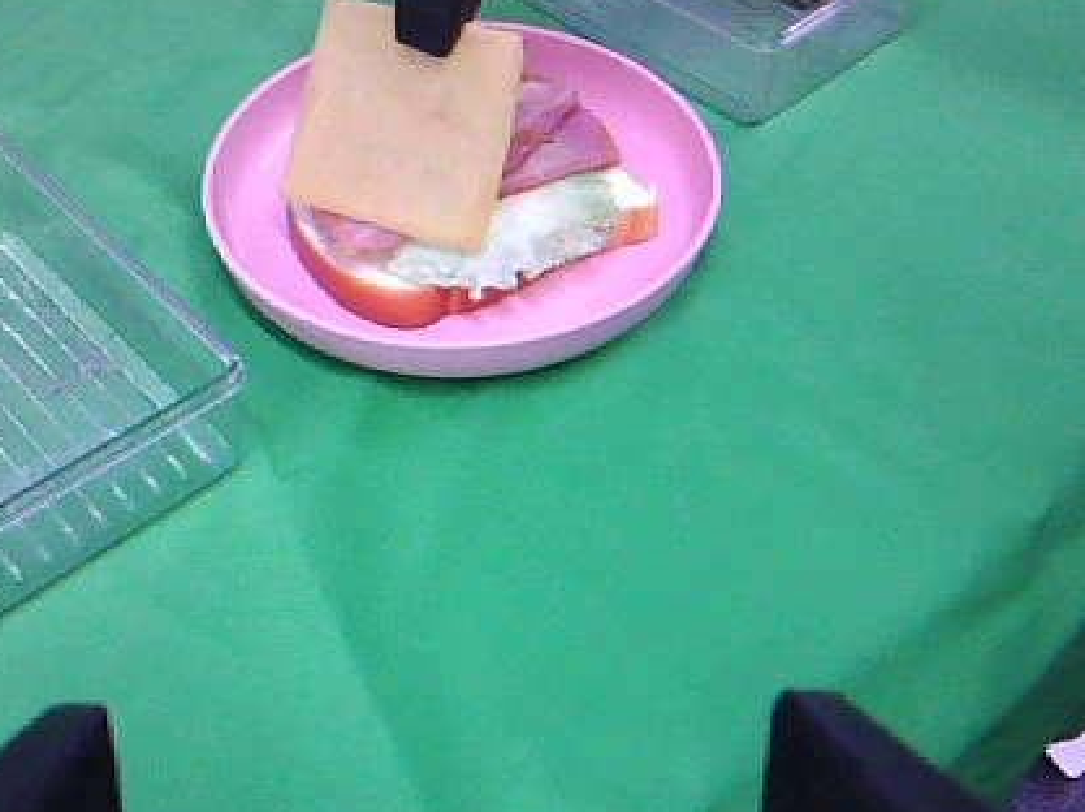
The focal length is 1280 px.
- Tell me if the yellow cheese slice seen at 378,167 would slide into a 62 mm opening without touching the sides. (yes/no)
- no
- Which of the green cloth and the yellow cheese slice seen at 378,167 is the camera farther from?
- It would be the yellow cheese slice.
- Between the bread slice seen at 571,219 and the yellow cheese slice seen at 378,167, what's the distance?
- Close to 81 mm.
